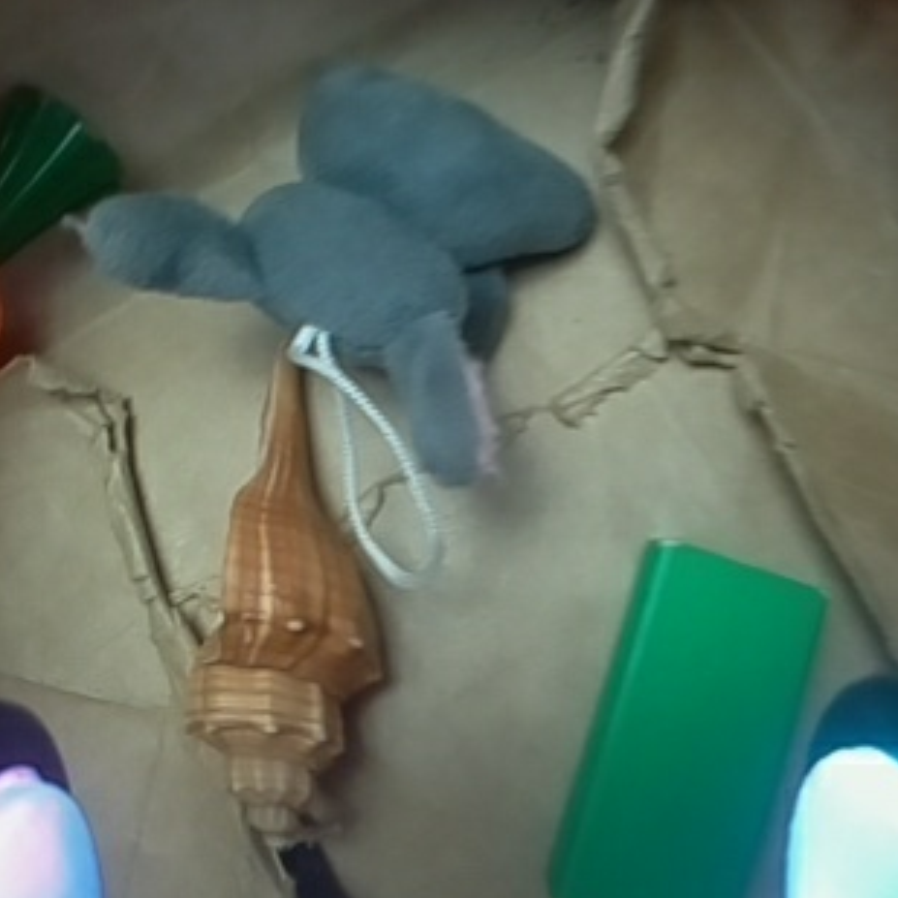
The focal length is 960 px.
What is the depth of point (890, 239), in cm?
18.0
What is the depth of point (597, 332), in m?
0.181
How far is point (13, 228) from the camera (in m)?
0.170
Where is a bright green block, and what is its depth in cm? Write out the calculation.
Position in the image: (669, 809)
Endpoints: (596, 718), (780, 775)
Size in the image = √((780 − 596)² + (775 − 718)²) = 193 px
Physical size ≈ 3.0 cm
Depth = focal length × physical size / size in the image = 960 × 3.0 / 193 = 14.9 cm
